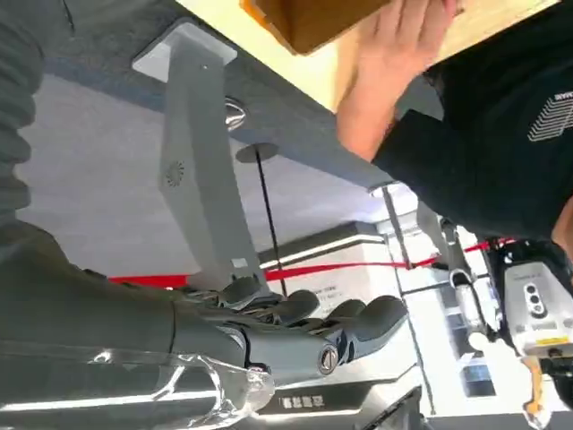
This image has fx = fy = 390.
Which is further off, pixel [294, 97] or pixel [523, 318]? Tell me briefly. Between pixel [294, 97] and pixel [523, 318], the object deeper in the scene is pixel [294, 97].
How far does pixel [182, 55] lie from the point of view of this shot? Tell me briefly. Pixel [182, 55] sits 1.36 meters from the camera.
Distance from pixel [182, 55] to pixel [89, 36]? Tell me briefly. Pixel [182, 55] lies at a distance from pixel [89, 36] of about 0.32 meters.
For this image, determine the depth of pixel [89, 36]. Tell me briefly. The estimated depth of pixel [89, 36] from the camera is 1.33 meters.
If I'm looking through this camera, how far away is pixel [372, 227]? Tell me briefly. From where the picture was taken, pixel [372, 227] is about 5.73 meters away.
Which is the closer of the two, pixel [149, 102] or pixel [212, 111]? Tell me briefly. Between pixel [149, 102] and pixel [212, 111], the one more in the foreground is pixel [212, 111].
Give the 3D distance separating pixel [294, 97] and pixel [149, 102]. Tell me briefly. The segment joining pixel [294, 97] and pixel [149, 102] has a length of 0.71 meters.
